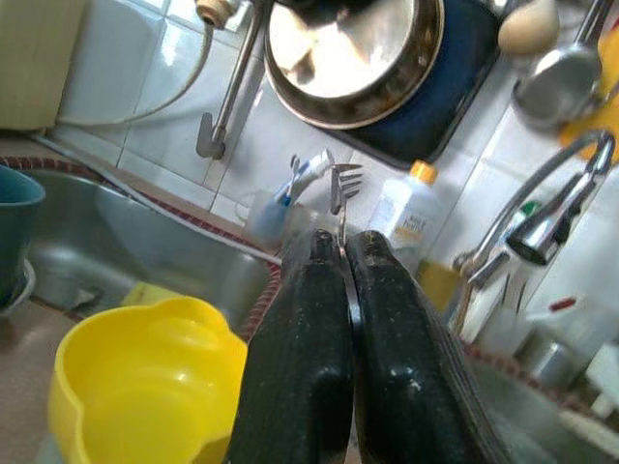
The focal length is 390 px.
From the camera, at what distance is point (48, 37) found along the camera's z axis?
23.08 inches

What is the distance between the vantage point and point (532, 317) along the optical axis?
62.2 cm

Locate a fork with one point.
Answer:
(340,198)

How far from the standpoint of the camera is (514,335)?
2.038ft

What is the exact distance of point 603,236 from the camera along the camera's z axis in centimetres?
62.7

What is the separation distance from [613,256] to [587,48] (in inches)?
13.30

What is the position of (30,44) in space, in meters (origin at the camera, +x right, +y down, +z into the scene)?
(-0.401, -0.264, 0.562)

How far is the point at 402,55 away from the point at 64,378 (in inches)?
20.42

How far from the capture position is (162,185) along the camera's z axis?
70.3cm

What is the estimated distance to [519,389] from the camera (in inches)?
23.52

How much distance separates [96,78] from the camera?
2.223ft

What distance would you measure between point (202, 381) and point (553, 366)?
1.927 ft

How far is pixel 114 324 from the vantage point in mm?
223

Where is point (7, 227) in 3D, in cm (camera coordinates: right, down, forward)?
(-17.3, 0.0, 22.3)

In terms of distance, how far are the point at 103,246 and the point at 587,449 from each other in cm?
76.0

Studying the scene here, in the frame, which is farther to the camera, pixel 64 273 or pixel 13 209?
pixel 64 273

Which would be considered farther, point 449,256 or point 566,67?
point 449,256

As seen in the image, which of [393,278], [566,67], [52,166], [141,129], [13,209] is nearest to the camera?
[393,278]
